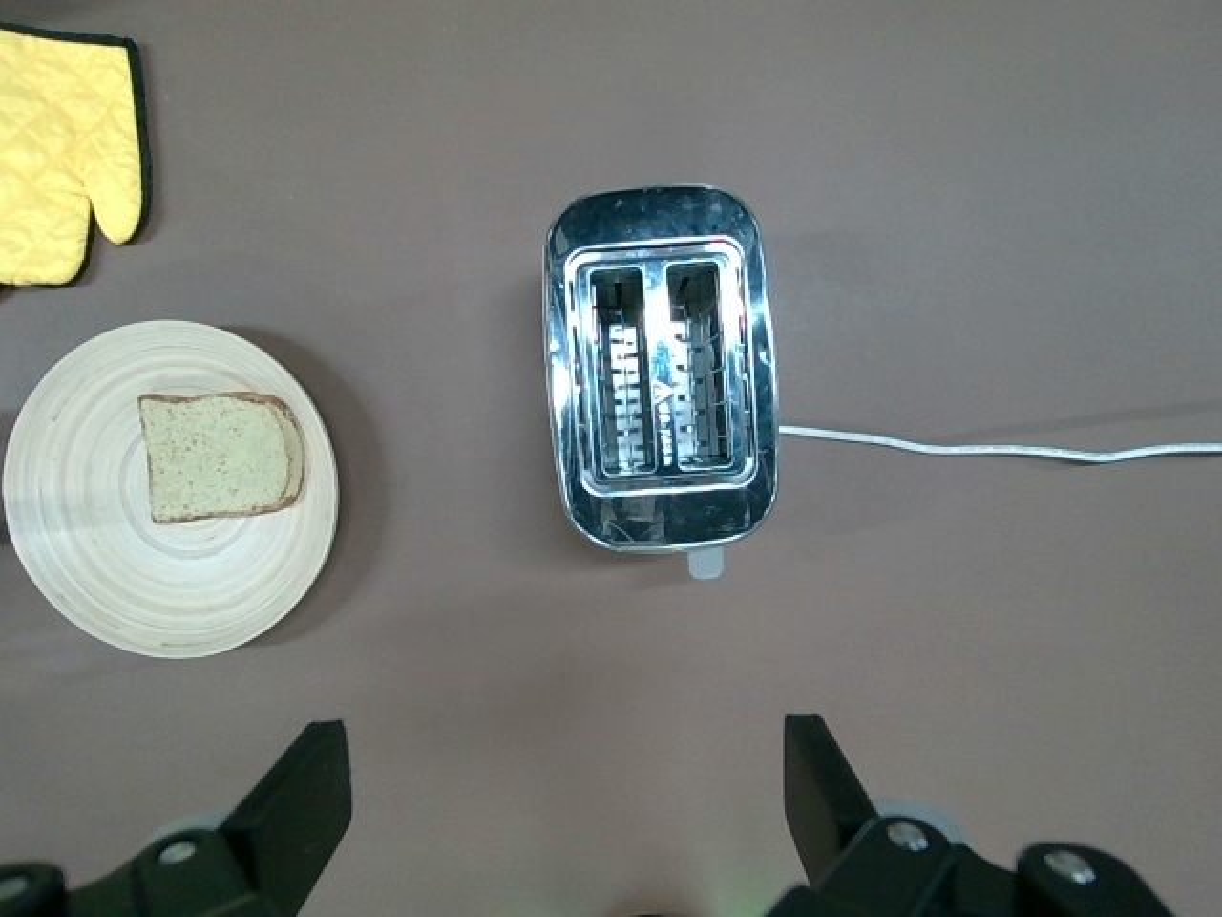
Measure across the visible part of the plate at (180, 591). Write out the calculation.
Real span ≈ 30.4 cm
Edge pixels: (52, 370), (291, 609)
Span in the image = sqrt((291 - 52)^2 + (609 - 370)^2) = 338 px
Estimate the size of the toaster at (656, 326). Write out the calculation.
Real span ≈ 24.9 cm
Edge pixels: (646, 187), (674, 551)
Span in the image = sqrt((674 - 646)^2 + (551 - 187)^2) = 365 px
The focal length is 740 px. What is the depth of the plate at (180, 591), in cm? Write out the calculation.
Distance = focal length * real span / span in the image = 740 * 30.4 / 338 = 66.6 cm
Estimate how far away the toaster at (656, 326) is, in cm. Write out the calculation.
Distance = focal length * real span / span in the image = 740 * 24.9 / 365 = 50.5 cm
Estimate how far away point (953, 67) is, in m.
0.671
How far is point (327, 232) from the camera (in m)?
0.689
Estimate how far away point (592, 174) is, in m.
0.681
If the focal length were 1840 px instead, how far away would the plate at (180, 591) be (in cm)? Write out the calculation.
Distance = focal length * real span / span in the image = 1840 * 30.4 / 338 = 165.5 cm
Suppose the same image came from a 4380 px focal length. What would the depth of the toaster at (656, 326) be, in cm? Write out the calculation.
Distance = focal length * real span / span in the image = 4380 * 24.9 / 365 = 298.8 cm
